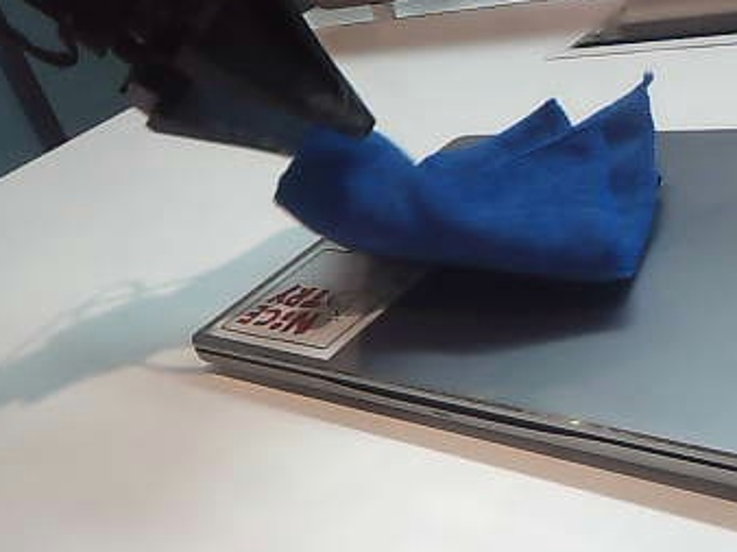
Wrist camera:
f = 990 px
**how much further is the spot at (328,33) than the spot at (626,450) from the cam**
82.6 cm

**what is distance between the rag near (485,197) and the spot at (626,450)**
18.2 cm

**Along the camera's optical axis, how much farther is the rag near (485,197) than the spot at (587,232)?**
6.4 cm

